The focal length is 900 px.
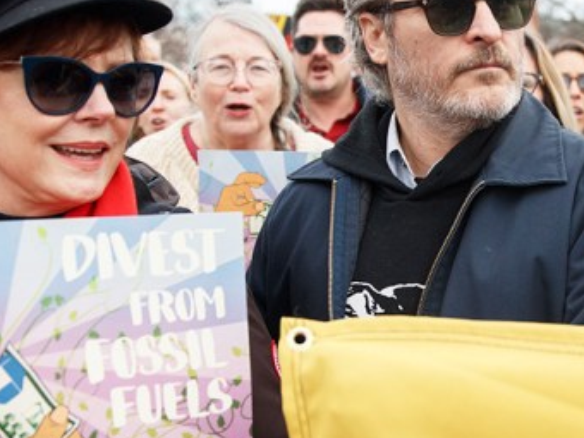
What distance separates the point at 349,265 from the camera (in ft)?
7.17

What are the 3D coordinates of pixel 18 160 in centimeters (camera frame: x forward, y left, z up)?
(172, 53, 11)

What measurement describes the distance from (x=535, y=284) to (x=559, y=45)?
4.60m

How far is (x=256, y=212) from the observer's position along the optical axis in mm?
3176

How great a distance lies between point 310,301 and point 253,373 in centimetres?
56

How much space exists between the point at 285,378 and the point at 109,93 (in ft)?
2.30

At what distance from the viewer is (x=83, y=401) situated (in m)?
1.38

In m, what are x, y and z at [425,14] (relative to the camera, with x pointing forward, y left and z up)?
(2.26, -0.32, 0.50)

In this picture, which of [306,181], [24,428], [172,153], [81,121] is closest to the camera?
[24,428]

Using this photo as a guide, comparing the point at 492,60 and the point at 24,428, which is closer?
the point at 24,428

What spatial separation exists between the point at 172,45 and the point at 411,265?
124ft

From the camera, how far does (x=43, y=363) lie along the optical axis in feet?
4.45

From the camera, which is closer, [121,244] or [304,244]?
[121,244]

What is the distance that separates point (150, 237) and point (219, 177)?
174 cm

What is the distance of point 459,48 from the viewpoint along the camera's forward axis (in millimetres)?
2222

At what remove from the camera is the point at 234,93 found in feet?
13.1

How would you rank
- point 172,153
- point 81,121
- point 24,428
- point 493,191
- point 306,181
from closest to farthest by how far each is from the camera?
point 24,428
point 81,121
point 493,191
point 306,181
point 172,153

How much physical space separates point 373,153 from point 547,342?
1.03 meters

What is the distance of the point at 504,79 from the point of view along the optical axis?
7.21 feet

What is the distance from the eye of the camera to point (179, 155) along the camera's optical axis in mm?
4239

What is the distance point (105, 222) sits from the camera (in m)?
1.42

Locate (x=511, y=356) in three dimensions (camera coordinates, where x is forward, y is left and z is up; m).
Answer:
(1.38, -0.33, -0.21)
